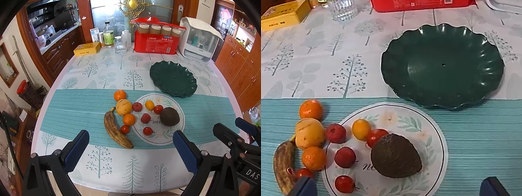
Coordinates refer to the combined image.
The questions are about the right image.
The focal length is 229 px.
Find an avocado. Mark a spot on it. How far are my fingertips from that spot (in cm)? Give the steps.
Where the fingertips would meet: at (400, 178), depth ≈ 12.9 cm
Avocado: at (395, 156), depth ≈ 30.0 cm
Forward = object depth − fingertip depth = 30.0 − 12.9 = 17.1 cm
Right of the fingertips ≈ -0.5 cm
Down from the fingertips ≈ 1.8 cm
Distance = √(forward² + right² + down²) = √(17.1² + (-0.5)² + 1.8²) = 17.2 cm
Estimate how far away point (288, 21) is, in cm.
64.8
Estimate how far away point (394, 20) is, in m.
0.574
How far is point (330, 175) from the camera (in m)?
0.344
